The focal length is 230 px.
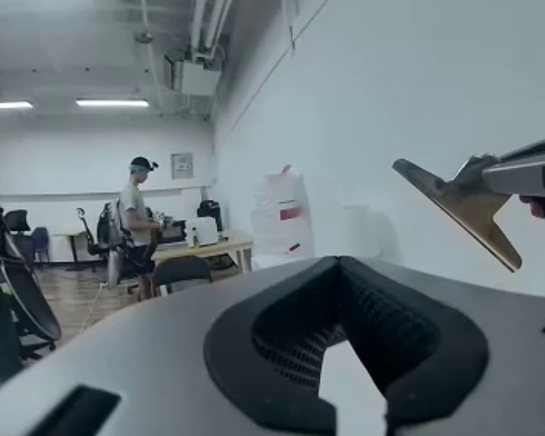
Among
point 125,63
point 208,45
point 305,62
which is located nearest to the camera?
point 305,62

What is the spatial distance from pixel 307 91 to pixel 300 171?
1.549ft

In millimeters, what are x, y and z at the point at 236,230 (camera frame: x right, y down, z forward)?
(-509, 178, 3449)

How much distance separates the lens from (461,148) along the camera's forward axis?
0.454 metres

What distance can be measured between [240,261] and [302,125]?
8.312 feet

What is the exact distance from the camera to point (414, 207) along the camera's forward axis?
0.652 meters

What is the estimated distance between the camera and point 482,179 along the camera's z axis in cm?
16.9

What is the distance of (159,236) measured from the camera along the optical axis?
272.2cm

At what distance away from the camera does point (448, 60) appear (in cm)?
40.0

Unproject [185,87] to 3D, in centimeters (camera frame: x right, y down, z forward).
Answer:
(-136.3, -179.6, 304.7)

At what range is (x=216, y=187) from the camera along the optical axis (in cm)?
524.5

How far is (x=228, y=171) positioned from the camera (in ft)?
12.037

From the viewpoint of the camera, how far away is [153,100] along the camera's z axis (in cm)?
417.5

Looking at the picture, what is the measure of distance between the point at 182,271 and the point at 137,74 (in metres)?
3.558

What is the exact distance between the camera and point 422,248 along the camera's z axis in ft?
2.159

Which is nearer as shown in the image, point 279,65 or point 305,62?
point 305,62

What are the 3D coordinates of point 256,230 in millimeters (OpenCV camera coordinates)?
(-94, 72, 1409)

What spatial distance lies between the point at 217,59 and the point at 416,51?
9.724 ft

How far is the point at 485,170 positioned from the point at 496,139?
0.406 meters

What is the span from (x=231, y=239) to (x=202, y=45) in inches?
87.22

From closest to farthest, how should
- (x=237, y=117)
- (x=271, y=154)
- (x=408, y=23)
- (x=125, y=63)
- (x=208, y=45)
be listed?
1. (x=408, y=23)
2. (x=271, y=154)
3. (x=208, y=45)
4. (x=237, y=117)
5. (x=125, y=63)

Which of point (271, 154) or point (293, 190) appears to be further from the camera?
point (271, 154)

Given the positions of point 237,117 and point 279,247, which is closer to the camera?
point 279,247
